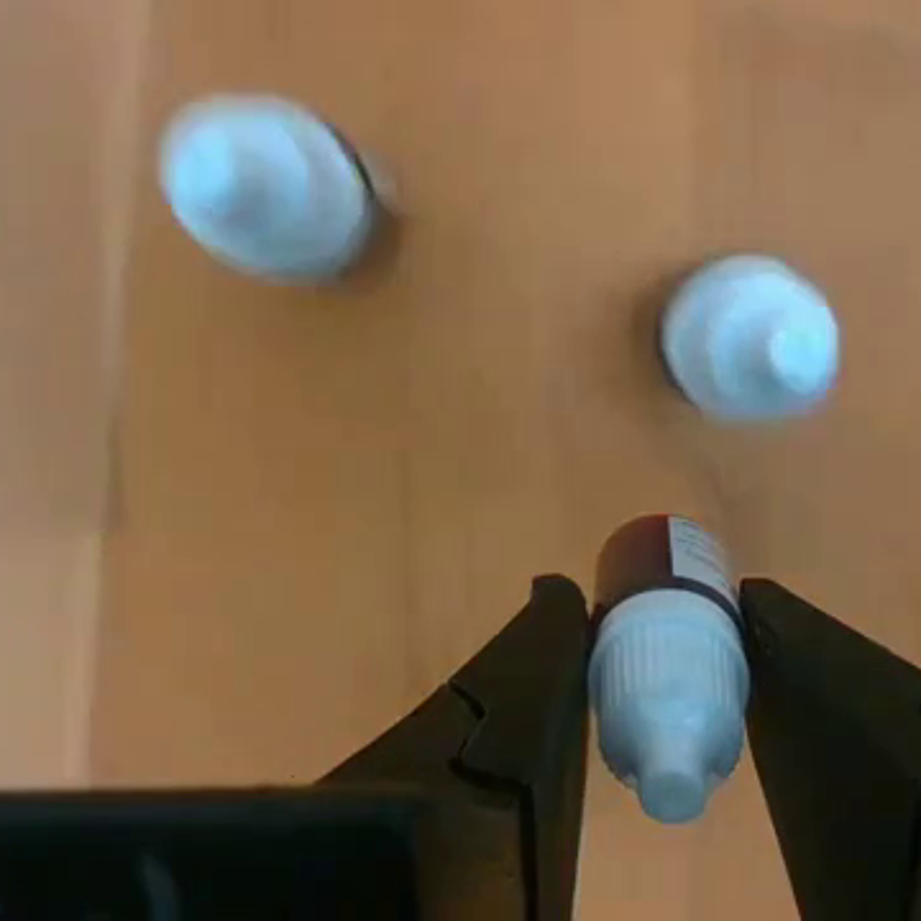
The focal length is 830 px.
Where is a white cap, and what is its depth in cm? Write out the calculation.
Location: (663, 689)
Edges: (669, 589), (669, 822)
Apparent size = 822 − 589 = 233 px
True size ≈ 2.5 cm
Depth = focal length × true size / apparent size = 830 × 2.5 / 233 = 8.9 cm
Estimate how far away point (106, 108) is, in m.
0.113
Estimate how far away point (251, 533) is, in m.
0.127
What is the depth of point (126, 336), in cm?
12.0
